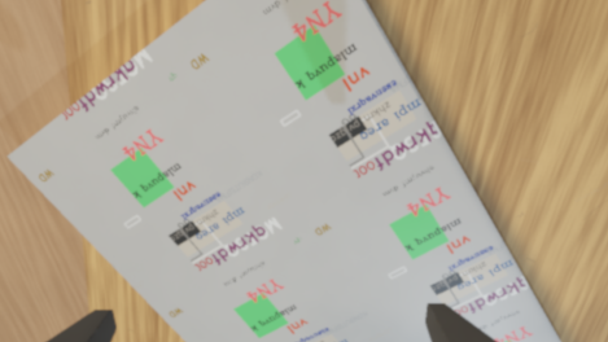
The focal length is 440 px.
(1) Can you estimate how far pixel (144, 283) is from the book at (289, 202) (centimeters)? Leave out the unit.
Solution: 7.8
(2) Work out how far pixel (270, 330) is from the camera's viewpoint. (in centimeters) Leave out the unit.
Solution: 20.3
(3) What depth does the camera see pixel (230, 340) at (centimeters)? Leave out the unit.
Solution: 20.6
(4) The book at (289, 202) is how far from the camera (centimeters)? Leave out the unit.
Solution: 17.9
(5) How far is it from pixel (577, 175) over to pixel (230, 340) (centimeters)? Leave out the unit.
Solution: 16.9
